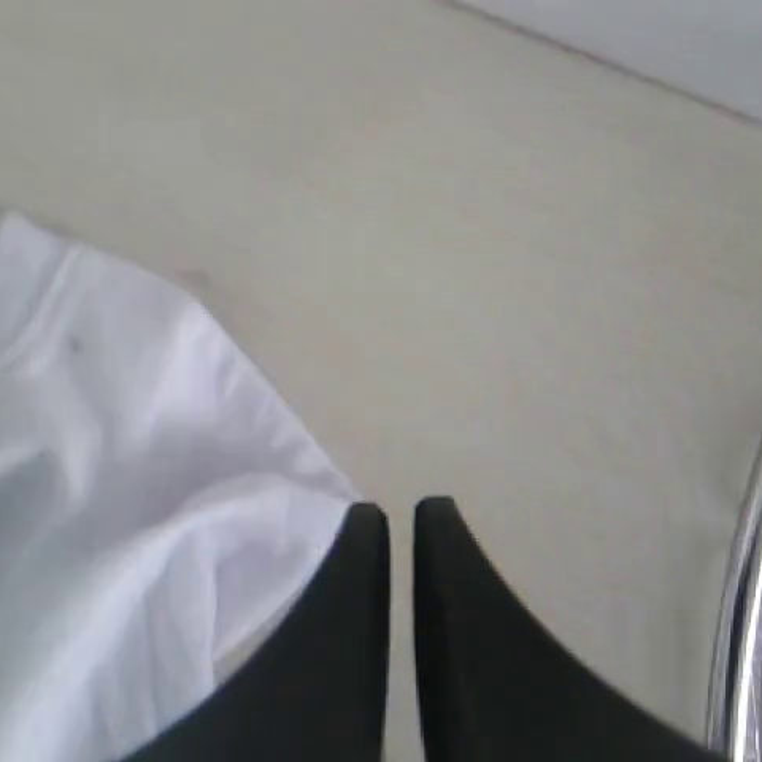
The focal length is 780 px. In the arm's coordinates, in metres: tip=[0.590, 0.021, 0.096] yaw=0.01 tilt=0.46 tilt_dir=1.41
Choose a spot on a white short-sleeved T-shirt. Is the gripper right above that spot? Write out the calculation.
White short-sleeved T-shirt: pixel (72, 475)
Where the gripper would land: (369, 505)
Offset right in the image ≈ -0.078 m
Offset up in the image ≈ 0.007 m
Image right, in the arm's axes = (cos(yaw), sin(yaw)) = (cos(0.01), sin(0.01)) = (1.000, 0.010)
Image up, in the arm's axes = (-sin(yaw), cos(yaw)) = (-0.010, 1.000)
Move = offset right * image right + offset up * image up = -0.078 * (1.000, 0.010) + 0.007 * (-0.010, 1.000) = (-0.078, 0.006) m
Target = tip + move = (0.590, 0.021) + (-0.078, 0.006) = (0.512, 0.027) m
Distance to move = sqrt((-0.078)^2 + 0.006^2) = 0.078 m
Lined up (within 0.02 m)? 0.078 >= 0.02, so no
